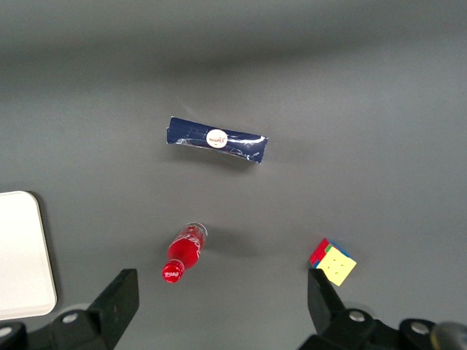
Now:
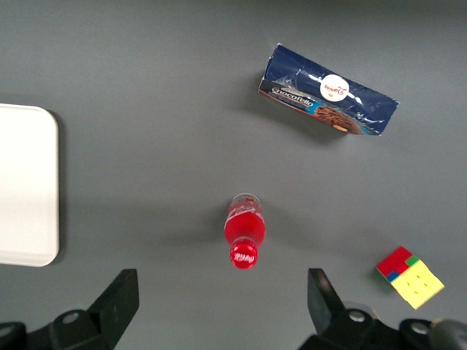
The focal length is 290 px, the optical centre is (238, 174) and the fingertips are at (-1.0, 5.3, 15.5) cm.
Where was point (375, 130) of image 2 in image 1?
[255, 161]
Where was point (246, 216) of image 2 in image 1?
[179, 243]
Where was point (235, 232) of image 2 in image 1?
[171, 256]
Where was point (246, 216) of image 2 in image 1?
[179, 242]
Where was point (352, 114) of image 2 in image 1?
[235, 153]
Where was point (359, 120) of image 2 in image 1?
[242, 156]
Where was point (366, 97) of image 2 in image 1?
[241, 139]
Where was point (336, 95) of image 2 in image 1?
[219, 143]
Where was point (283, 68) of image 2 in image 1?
[178, 133]
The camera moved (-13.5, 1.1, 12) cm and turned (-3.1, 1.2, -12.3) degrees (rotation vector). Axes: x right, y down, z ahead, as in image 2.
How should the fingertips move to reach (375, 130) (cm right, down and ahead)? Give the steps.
Same point in image 1: (255, 161)
Lens distortion: small
Corrected for the turn = (255, 161) rotated by (3.1, -1.2, 12.3) degrees = (253, 149)
Disparity in x = 253 - 375 = -122 px
Pixels from centre = 253 - 238 = 15 px
Depth = (focal length × move right - pixels from centre × move ahead) / disparity = (290 × (-13.5) - 15 × 12) / (-122) = (-3915 - 180) / (-122) = -4095 / (-122) = 33.6 cm
Right of the camera ≈ 16.0 cm
Down from the camera ≈ -5.3 cm
From the fingertips = (right, down, depth) - fingertips = (16.0, -5.3, 33.6) - (-1.0, 5.3, 15.5) = (17.0, -10.6, 18.1) cm
Between the fingers? no
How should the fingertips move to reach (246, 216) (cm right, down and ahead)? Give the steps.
Same point in image 1: (179, 243)
Lens distortion: small
Corrected for the turn = (179, 243) rotated by (3.1, -1.2, 12.3) degrees = (162, 212)
Disparity in x = 162 - 246 = -84 px
Pixels from centre = 162 - 238 = -76 px
Depth = (focal length × move right - pixels from centre × move ahead) / disparity = (290 × (-13.5) - (-76) × 12) / (-84) = (-3915 - (-912)) / (-84) = -3003 / (-84) = 35.8 cm
Right of the camera = (x - centre x) × depth / focal length = (246 - 238) × 35.8 / 290 = 1.0 cm
Down from the camera = (y - centre y) × depth / focal length = (216 - 174) × 35.8 / 290 = 5.2 cm
From the fingertips = (right, down, depth) - fingertips = (1.0, 5.2, 35.8) - (-1.0, 5.3, 15.5) = (2.0, -0.1, 20.3) cm
Between the fingers? no
